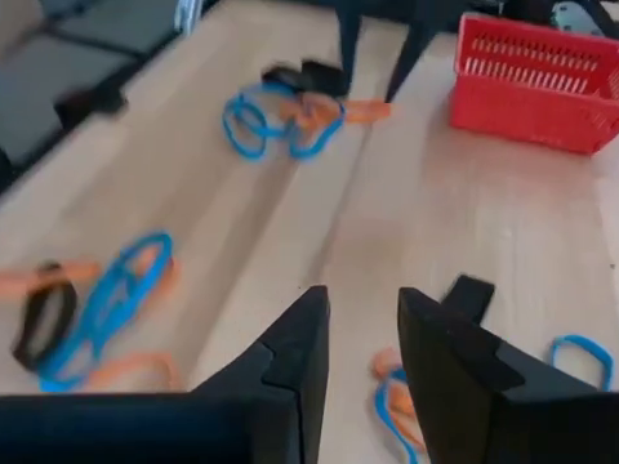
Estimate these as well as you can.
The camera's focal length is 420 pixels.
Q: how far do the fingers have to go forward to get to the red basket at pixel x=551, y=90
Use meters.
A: 0.242
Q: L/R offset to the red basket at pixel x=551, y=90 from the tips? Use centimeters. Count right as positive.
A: +16.3
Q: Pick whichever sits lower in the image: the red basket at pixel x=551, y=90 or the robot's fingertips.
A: the robot's fingertips
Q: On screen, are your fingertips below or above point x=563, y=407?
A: above
